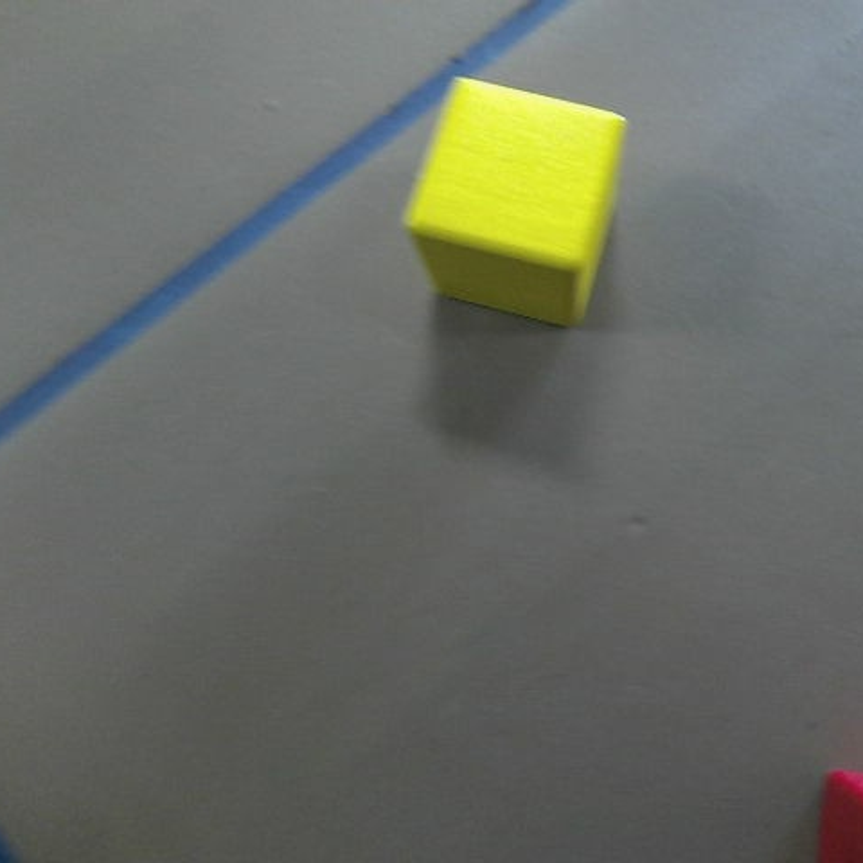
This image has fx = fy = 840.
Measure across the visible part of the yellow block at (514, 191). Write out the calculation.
True size ≈ 6.6 cm
Edge pixels: (486, 304), (538, 96)
Size in pixels = sqrt((538 - 486)^2 + (304 - 96)^2) = 214 px
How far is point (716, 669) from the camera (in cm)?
26.5
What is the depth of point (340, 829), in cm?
25.5
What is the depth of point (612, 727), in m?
0.261
